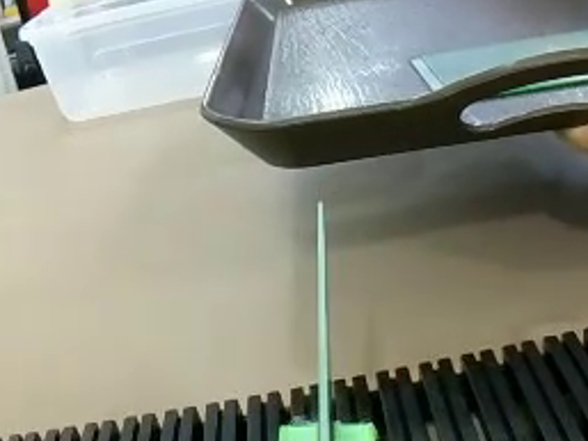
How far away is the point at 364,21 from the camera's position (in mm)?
565

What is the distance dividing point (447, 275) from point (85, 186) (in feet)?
1.063

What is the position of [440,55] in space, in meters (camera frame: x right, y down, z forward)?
(0.084, -0.095, 0.465)

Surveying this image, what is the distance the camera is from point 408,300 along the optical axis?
0.359 metres

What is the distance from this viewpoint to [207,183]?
0.548 meters

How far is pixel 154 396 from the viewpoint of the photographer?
325 mm

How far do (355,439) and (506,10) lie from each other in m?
0.430

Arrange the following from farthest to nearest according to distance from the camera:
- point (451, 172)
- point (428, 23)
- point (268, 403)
point (428, 23) > point (451, 172) > point (268, 403)

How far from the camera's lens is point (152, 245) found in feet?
1.538

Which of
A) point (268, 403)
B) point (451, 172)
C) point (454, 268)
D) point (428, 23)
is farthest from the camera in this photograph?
point (428, 23)

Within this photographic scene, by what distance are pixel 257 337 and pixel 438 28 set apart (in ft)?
0.846

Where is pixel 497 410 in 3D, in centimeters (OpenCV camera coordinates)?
(7.0, 6.5, 27.4)

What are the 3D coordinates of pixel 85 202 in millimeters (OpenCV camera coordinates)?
(-145, -13, 564)

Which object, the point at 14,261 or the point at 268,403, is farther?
the point at 14,261

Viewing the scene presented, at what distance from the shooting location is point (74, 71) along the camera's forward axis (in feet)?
2.481

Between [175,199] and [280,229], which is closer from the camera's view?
[280,229]

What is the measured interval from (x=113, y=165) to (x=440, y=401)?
0.413 meters

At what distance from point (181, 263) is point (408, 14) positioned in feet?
0.801

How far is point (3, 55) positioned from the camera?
2.305 m

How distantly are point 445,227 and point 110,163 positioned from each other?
0.313 metres

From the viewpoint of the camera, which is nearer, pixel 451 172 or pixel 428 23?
pixel 451 172

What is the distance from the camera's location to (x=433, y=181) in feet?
1.558

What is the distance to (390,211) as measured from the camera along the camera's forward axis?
0.447 m
